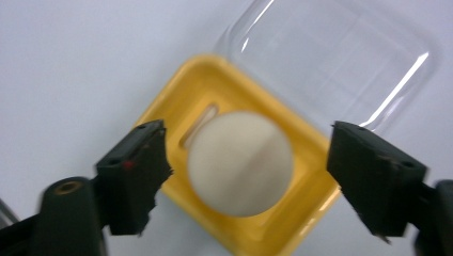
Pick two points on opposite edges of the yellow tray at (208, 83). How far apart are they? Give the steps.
Real span ~ 12.7 cm
Opposite edges: (157, 97), (315, 224)
Apparent span = sqrt((315 - 157)**2 + (224 - 97)**2) = 203 px
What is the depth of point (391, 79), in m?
0.17
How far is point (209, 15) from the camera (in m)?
0.19
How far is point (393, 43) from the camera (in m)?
0.17
